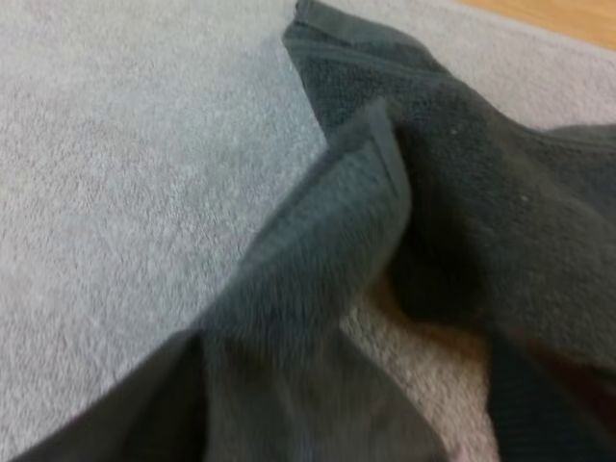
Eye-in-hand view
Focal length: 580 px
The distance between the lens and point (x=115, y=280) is 30 cm.
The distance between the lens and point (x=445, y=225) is 27 cm.
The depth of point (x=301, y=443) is 24 cm.
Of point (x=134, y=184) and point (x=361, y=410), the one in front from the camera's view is point (x=361, y=410).
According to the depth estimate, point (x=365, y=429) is 26 cm from the camera.
